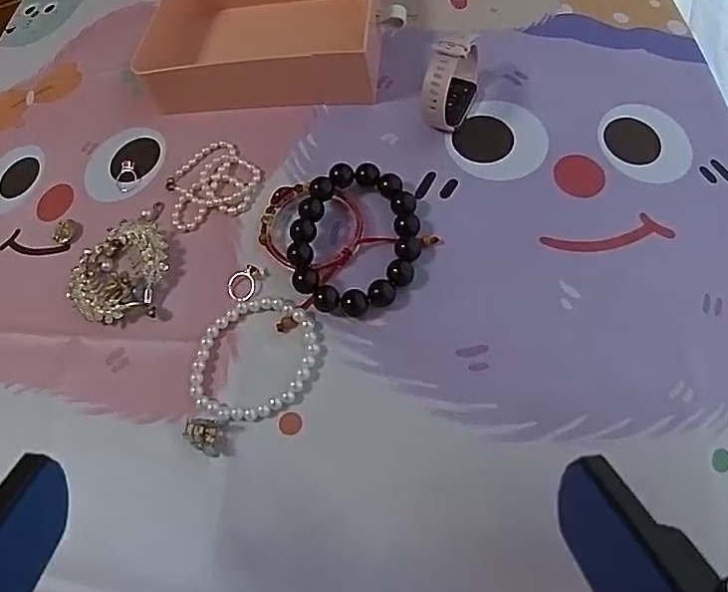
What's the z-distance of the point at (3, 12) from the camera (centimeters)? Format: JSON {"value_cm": 109.4}
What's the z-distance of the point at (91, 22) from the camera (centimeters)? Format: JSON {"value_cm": 51.5}
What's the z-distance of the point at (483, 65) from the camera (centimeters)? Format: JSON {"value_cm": 41.1}
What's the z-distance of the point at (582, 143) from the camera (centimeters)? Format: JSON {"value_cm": 36.9}
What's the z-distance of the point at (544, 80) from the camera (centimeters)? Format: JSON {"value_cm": 39.7}
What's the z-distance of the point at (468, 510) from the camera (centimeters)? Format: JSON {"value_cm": 28.3}
